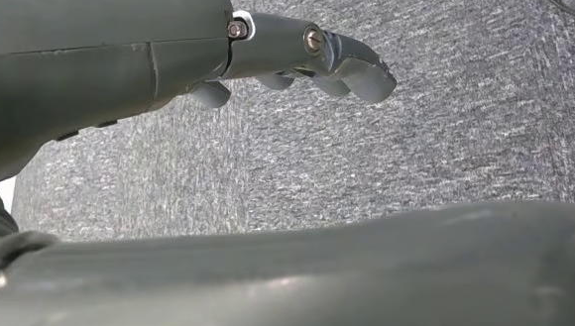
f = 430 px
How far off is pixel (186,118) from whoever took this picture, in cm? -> Estimated at 56.4 cm.
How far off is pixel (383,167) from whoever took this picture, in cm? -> Estimated at 44.6 cm.
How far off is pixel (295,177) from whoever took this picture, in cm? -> Estimated at 49.2 cm.
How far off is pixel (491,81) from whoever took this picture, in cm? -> Estimated at 40.6 cm.
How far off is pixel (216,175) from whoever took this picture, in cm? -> Estimated at 54.4 cm.
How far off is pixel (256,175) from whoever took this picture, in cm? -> Estimated at 51.7 cm.
